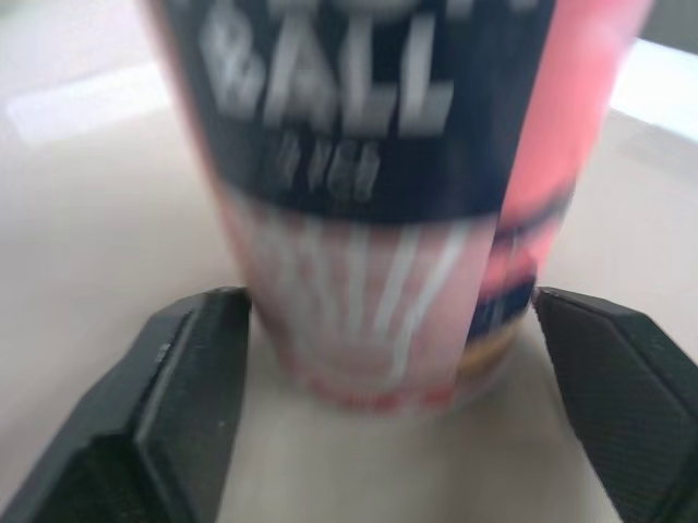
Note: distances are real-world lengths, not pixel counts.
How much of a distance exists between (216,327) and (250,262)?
0.012 metres

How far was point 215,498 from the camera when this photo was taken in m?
0.069

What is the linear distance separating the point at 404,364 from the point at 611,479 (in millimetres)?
39

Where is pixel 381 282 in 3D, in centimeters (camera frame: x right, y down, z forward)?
(0.4, 0.3, 6.2)

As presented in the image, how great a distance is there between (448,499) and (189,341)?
0.175 feet

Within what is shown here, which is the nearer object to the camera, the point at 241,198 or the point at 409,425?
the point at 241,198

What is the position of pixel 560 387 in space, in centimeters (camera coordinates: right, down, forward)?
(4.0, 2.4, 8.2)

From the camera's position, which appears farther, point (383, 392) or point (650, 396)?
point (383, 392)

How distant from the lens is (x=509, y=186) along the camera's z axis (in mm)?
61

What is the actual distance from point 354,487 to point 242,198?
0.183ft

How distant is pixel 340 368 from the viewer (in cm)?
8.0

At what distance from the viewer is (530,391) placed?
0.091 metres

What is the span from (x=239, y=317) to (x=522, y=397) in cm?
6.1

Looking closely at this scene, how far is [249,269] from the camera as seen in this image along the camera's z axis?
0.075 m

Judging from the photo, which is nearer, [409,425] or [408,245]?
[408,245]

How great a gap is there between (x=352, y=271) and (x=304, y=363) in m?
0.030

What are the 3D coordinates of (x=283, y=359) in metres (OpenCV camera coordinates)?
(-0.015, 0.020, 0.089)

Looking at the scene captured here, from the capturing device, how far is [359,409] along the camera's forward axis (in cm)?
8.8

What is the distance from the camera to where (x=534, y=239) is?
0.073 meters

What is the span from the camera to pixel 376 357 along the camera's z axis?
2.94 inches

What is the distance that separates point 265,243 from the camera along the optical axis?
0.216 feet
